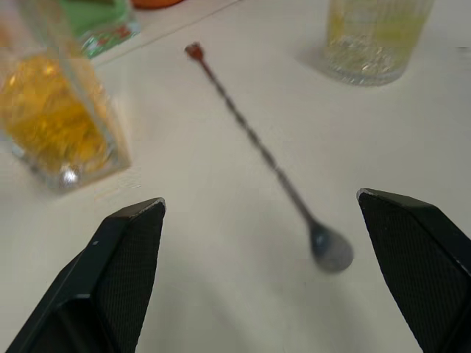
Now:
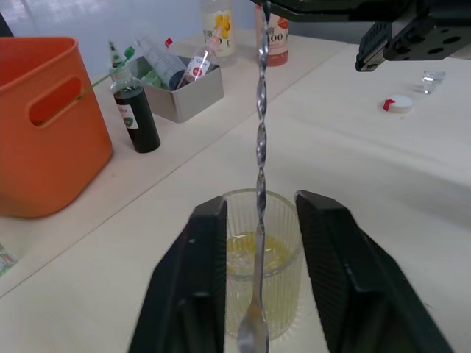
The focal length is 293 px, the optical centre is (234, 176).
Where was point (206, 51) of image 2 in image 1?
out of view
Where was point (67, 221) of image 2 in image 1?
[182, 14]
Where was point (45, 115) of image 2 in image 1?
out of view
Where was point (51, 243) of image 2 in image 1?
[170, 26]
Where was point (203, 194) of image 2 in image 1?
[313, 0]
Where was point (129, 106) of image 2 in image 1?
out of view
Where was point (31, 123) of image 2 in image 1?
out of view
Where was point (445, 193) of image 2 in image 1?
out of view
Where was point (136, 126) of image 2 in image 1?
out of view
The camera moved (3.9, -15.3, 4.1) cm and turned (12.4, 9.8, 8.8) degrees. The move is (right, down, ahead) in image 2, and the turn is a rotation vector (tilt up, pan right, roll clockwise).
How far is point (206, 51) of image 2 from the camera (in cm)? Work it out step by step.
Match in image 1: out of view, so can't triangulate
Depth ≈ 45.0 cm
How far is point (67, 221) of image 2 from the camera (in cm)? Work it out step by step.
Match in image 1: (182, 14)
Lens distortion: small
Without the rotation = (182, 14) rotated by (-12.4, -9.8, -8.8) degrees = (116, 96)
Parallax in y = 96 - 221 = -125 px
Pixels from centre = 96 - 176 = -80 px
Depth = (focal length × move down - pixels from centre × move ahead) / parallax = (293 × (-15.3) - (-80) × 4.1) / (-125) = (-4482.9 - (-328)) / (-125) = -4154.9 / (-125) = 33.2 cm
